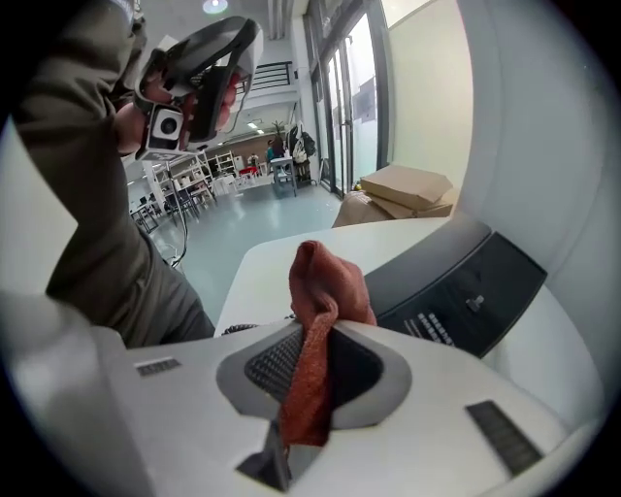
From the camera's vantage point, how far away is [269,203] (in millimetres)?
2755

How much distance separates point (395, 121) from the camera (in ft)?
2.779

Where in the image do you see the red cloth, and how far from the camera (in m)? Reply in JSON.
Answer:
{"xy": [321, 281], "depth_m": 0.100}

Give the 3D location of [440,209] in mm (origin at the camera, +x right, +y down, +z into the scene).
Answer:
(378, -113, 351)

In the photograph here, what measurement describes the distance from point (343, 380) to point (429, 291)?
0.308ft

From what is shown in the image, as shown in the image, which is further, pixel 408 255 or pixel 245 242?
pixel 245 242

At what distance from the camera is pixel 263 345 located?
0.205ft

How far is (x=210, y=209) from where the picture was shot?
3.142 m

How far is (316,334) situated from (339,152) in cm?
248.3

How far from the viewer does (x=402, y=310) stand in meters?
0.104

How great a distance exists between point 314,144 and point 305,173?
663 mm

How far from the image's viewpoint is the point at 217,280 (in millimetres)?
1346

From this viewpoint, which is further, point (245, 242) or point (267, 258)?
point (245, 242)

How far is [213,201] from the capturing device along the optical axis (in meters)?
3.593

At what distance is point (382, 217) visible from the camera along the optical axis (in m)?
0.445

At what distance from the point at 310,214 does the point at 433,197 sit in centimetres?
191.1

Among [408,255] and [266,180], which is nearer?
[408,255]

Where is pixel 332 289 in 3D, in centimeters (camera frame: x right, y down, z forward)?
(1.3, 3.0, 9.8)
